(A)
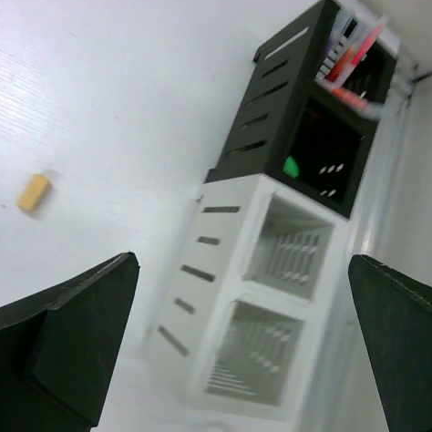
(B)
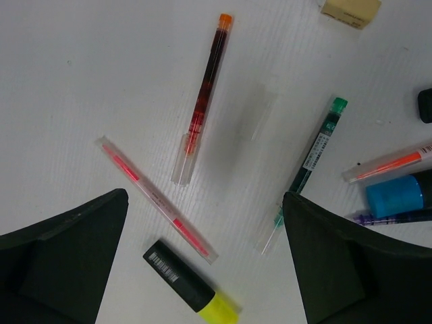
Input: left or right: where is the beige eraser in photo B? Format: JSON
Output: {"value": "right"}
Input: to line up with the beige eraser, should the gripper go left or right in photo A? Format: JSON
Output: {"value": "left"}
